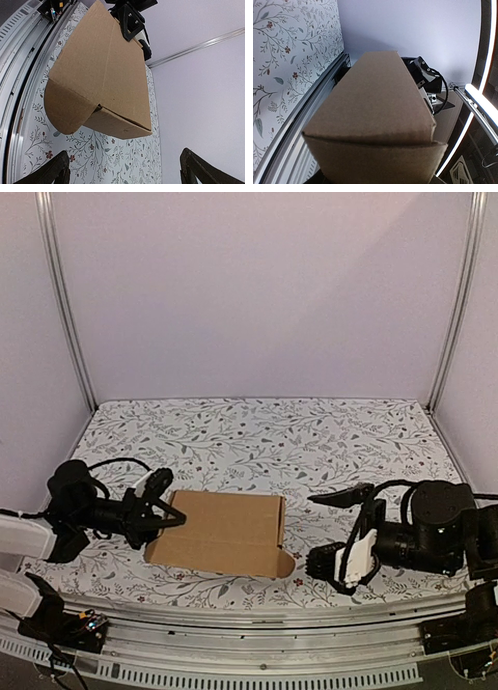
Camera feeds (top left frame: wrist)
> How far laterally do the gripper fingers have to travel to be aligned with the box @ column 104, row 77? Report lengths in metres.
left by 0.020 metres
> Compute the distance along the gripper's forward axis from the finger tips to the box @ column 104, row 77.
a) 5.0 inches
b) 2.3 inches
b
